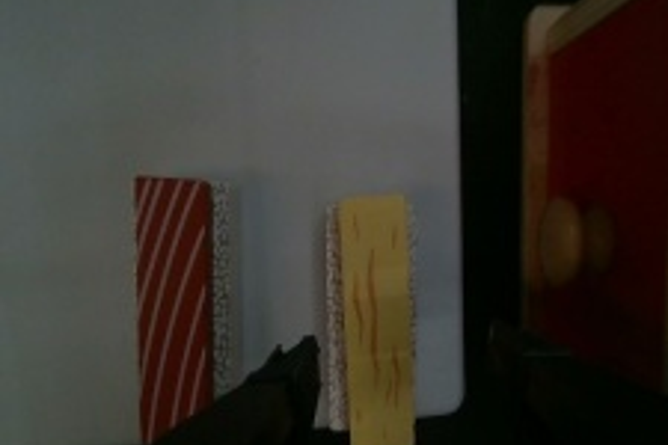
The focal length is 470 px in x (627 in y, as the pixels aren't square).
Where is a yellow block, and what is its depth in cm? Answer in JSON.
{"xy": [375, 265], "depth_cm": 18.2}
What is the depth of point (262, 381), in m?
0.112
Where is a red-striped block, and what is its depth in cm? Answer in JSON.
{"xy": [173, 215], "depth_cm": 17.2}
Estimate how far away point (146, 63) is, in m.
0.195
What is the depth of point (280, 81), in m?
0.201
